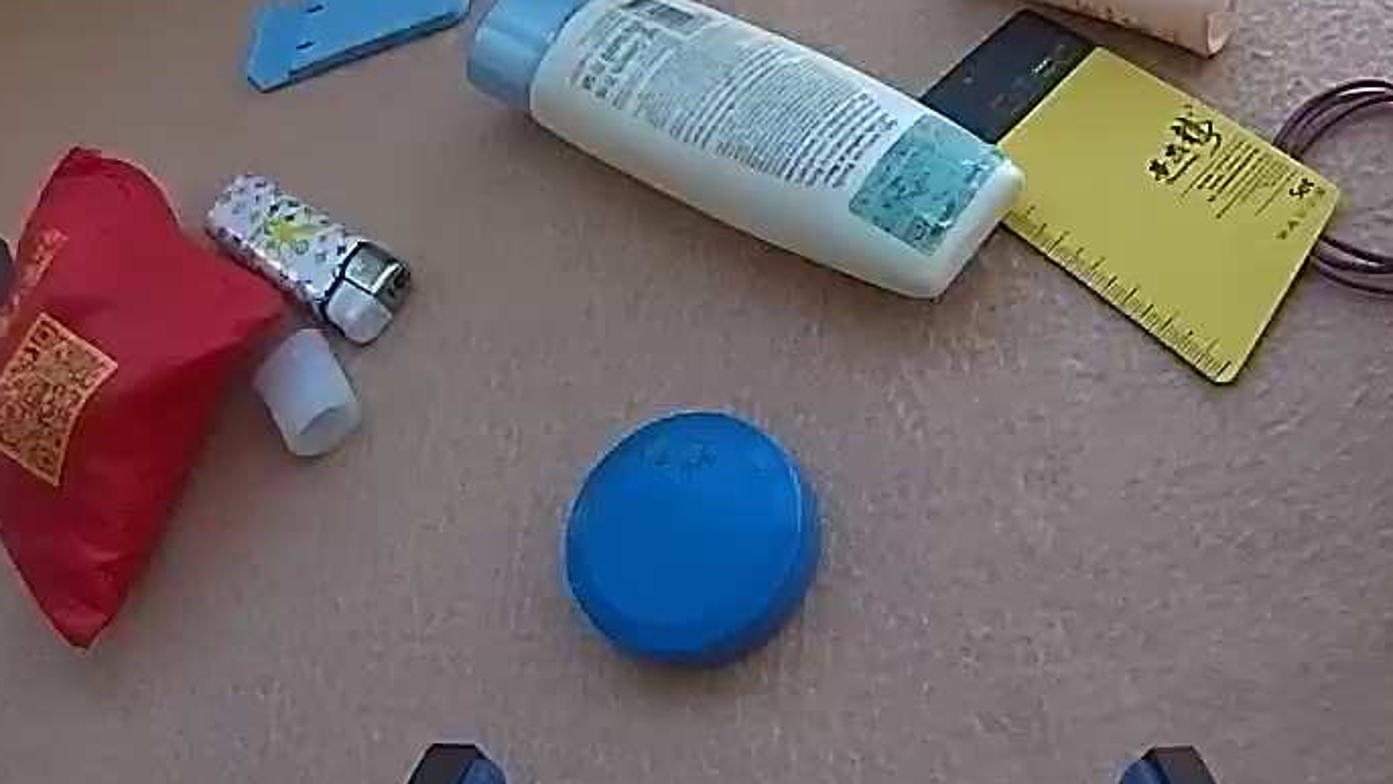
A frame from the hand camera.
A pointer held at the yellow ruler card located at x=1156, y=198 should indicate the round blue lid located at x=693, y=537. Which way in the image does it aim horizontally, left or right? left
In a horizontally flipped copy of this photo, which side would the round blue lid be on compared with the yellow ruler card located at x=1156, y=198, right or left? right
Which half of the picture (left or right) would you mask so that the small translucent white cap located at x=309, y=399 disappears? left
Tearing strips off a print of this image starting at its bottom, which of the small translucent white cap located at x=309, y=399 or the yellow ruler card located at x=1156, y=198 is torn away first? the small translucent white cap
